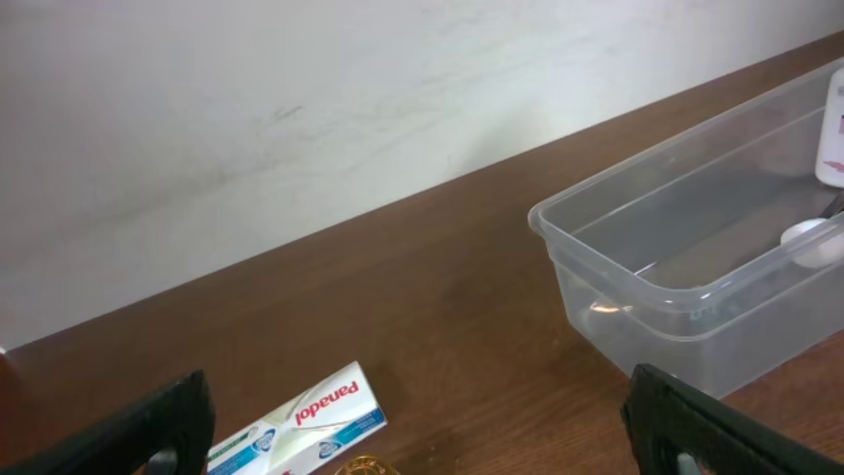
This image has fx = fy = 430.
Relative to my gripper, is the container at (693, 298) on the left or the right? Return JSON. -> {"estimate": "right"}
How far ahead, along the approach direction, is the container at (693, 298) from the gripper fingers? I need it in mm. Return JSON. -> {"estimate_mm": 91}
